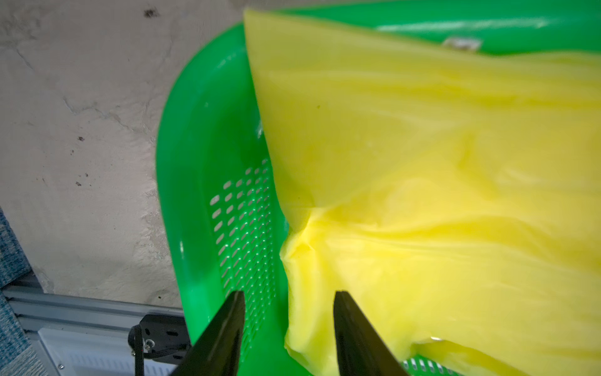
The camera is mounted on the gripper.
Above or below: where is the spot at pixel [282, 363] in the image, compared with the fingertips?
The spot at pixel [282, 363] appears below the fingertips in the image.
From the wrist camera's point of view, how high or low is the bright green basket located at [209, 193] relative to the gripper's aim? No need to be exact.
4 cm up in the tool frame.
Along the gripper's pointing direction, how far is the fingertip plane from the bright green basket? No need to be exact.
Looks like 3 cm.
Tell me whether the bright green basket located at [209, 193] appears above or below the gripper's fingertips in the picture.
The bright green basket located at [209, 193] appears above the gripper's fingertips in the picture.
